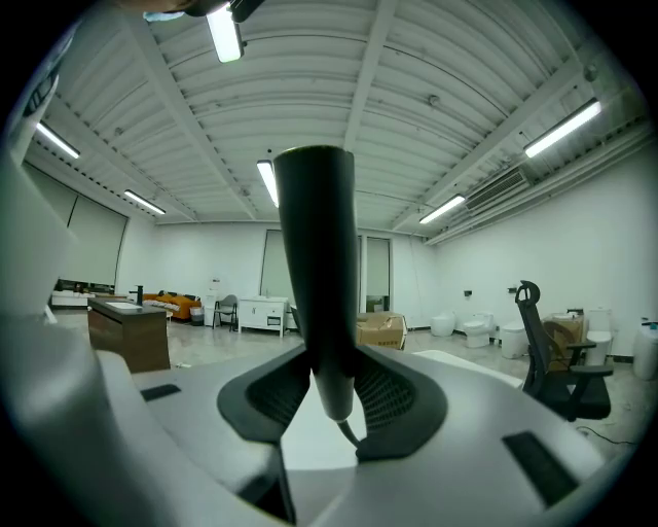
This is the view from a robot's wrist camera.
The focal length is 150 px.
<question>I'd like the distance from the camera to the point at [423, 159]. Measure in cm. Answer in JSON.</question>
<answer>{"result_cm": 184.5}</answer>
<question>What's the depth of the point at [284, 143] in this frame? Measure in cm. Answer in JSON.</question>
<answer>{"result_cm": 174.3}</answer>
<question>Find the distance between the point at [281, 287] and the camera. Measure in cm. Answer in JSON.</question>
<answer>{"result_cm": 370.8}</answer>
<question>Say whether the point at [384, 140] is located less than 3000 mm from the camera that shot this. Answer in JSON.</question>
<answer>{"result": true}</answer>
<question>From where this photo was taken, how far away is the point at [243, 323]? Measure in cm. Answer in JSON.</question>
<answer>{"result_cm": 296.0}</answer>
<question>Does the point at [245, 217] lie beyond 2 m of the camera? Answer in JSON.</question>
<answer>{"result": true}</answer>
